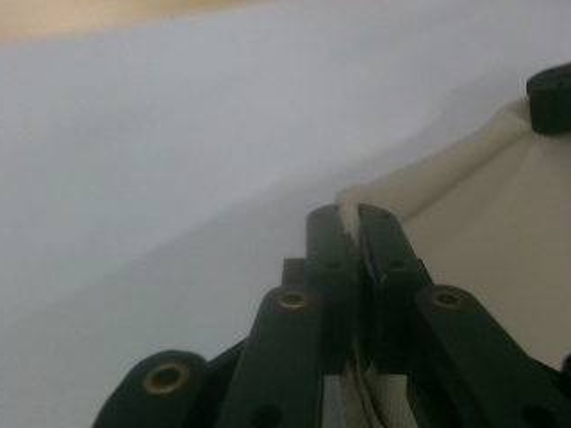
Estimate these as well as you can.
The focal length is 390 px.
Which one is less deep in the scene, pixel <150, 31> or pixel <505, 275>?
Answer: Should be pixel <505, 275>.
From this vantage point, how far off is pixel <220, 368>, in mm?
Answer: 63 mm from the camera.
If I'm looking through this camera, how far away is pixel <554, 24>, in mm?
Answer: Close to 335 mm.
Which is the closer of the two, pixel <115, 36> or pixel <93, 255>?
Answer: Pixel <93, 255> is nearer the lens.
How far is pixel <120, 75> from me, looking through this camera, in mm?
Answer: Approximately 174 mm.
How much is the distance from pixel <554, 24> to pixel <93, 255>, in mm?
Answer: Around 414 mm, point to point.
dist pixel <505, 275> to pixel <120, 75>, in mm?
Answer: Roughly 186 mm.
